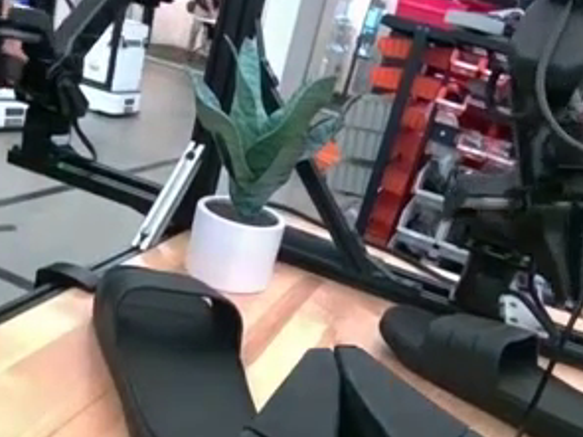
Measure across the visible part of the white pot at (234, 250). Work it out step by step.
True span ≈ 8.9 cm
Opposite edges: (191, 235), (275, 258)
Span in pixels = sqrt((275 - 191)^2 + (258 - 235)^2) = 87 px
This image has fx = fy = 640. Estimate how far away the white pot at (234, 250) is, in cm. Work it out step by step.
Distance from the camera = focal length * true span / span in pixels = 640 * 8.9 / 87 = 65.5 cm
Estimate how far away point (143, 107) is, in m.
4.049
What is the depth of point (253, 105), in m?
0.625
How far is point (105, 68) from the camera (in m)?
3.608
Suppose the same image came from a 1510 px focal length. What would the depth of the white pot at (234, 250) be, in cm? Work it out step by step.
Distance from the camera = focal length * true span / span in pixels = 1510 * 8.9 / 87 = 154.5 cm
